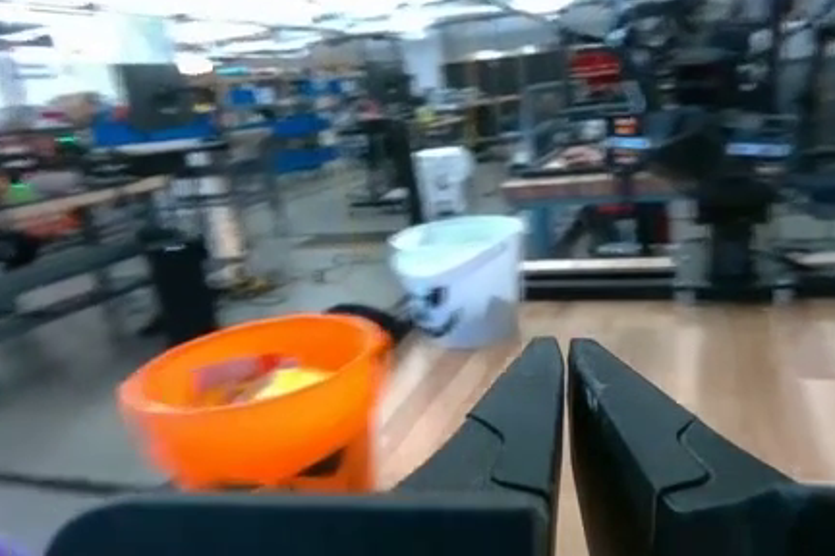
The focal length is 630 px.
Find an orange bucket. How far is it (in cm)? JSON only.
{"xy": [288, 441], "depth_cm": 34.3}
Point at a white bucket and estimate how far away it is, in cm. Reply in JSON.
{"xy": [457, 255], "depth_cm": 61.2}
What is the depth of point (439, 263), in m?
0.61
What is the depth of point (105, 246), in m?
3.45
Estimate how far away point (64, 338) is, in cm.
361.7
